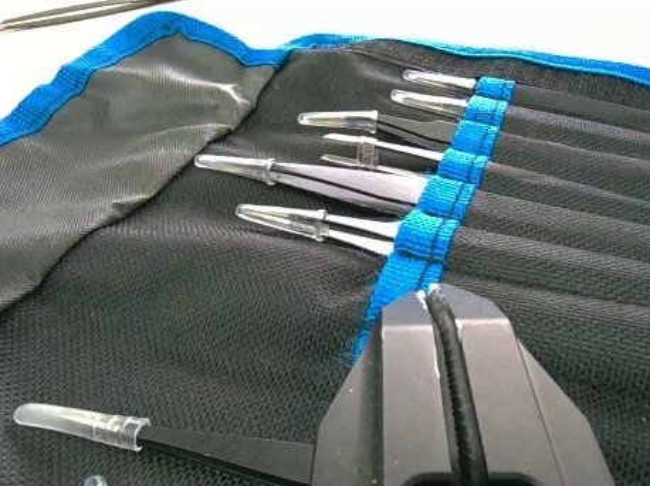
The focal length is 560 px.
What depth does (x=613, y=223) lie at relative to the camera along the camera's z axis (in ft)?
0.509

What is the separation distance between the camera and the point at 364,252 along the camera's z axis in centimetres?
13.6

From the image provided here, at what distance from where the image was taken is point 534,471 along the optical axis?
2.06 inches

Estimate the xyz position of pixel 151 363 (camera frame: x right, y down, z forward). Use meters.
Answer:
(-0.040, 0.028, 0.129)

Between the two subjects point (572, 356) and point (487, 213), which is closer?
point (572, 356)

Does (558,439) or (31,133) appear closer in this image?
(558,439)

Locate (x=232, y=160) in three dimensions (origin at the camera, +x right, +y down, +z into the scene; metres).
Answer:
(-0.025, -0.023, 0.157)

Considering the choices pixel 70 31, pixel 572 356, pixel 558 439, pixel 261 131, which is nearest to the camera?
pixel 558 439

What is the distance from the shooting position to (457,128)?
170 mm

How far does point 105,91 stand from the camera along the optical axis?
0.192 metres

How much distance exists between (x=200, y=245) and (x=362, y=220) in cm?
4.8

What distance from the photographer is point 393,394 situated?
6.1cm

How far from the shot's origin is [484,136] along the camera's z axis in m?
0.164

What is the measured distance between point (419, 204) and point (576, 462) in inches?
3.53

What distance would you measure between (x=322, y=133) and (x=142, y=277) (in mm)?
70

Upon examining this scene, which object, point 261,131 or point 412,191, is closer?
point 412,191

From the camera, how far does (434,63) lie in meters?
0.211

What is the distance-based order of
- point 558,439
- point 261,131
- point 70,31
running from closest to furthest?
point 558,439 < point 261,131 < point 70,31

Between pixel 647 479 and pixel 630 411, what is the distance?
0.013 metres

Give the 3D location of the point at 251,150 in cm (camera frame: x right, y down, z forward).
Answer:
(-2.2, -2.8, 17.0)

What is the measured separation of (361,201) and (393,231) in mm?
13

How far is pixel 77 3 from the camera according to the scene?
0.966 ft

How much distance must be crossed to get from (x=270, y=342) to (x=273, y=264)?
26 mm
